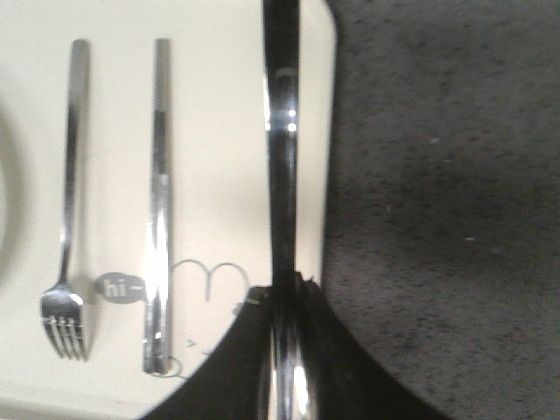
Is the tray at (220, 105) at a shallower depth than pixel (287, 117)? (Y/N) N.
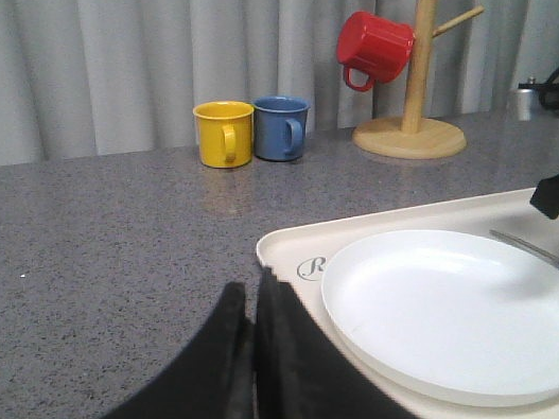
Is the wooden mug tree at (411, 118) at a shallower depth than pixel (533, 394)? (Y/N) N.
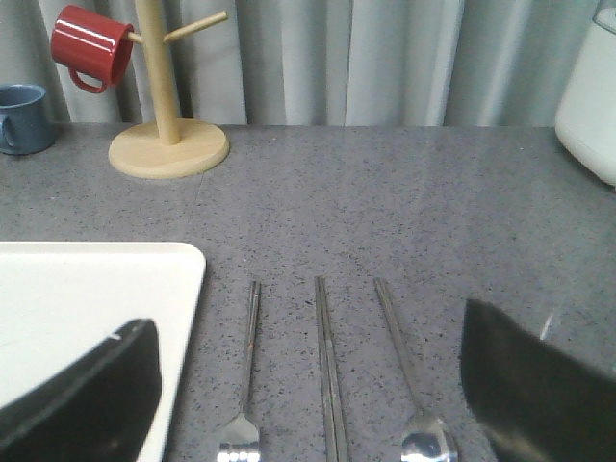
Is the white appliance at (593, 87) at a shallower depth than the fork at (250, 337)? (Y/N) N.
